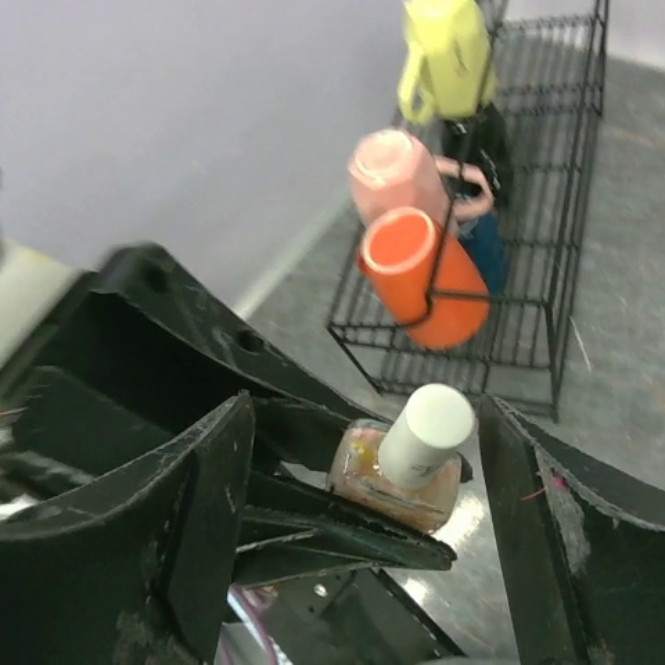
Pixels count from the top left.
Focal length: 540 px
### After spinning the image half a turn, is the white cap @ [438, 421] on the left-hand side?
yes

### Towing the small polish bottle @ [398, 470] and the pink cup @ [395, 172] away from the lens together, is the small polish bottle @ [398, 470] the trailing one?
yes

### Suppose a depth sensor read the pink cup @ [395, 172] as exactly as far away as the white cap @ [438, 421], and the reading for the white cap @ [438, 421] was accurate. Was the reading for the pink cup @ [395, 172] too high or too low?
too low

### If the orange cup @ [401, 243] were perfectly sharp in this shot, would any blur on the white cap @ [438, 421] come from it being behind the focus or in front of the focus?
in front of the focus

